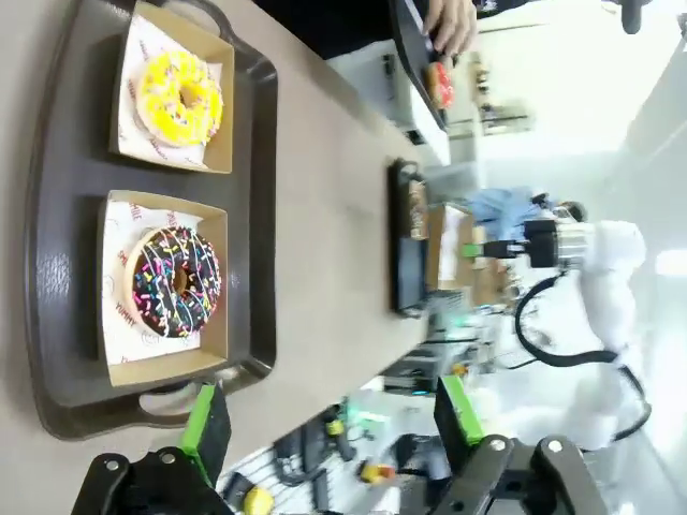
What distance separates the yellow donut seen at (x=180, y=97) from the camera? approx. 0.309 metres
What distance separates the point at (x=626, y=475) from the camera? approx. 2.368 metres
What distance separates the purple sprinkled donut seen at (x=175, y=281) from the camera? approx. 0.303 metres
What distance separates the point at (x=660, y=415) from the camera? approx. 2.141 metres
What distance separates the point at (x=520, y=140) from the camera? approx. 3.880 metres
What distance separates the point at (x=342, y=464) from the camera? approx. 0.973 metres
